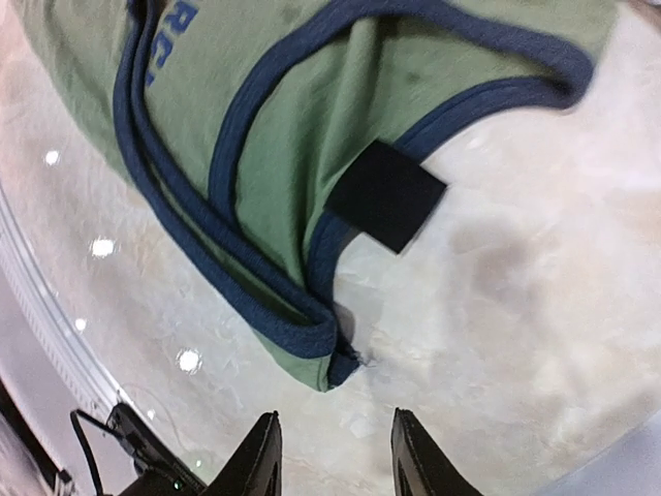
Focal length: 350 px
What depth does the camera see the black label @ (384,194) at? Answer in a sentence.

Measured from the camera, the black label @ (384,194) is 15.1 cm away.

Ranking the point at (253,331) and the point at (528,165) by distance from the camera, which comes out farther? Answer in a sentence.

Between the point at (253,331) and the point at (528,165), the greater distance from the camera belongs to the point at (253,331).

depth of the point at (268,268)
Answer in a sentence.

The point at (268,268) lies at roughly 18.1 cm from the camera.

The point at (344,167) vs the point at (262,272): is the first one nearer the camera?

Yes

Tell me the distance between the camera and the point at (244,146). Answer in a sentence.

The point at (244,146) is at a depth of 17.9 cm.

Tell me the distance between the camera and the point at (376,360). Answer in a sentence.

The range from the camera to the point at (376,360) is 17.9 cm.

Distance of the black label @ (384,194) relative to the point at (253,331)? Answer in a sentence.

The direct distance between the point at (253,331) and the black label @ (384,194) works out to 10.2 cm.

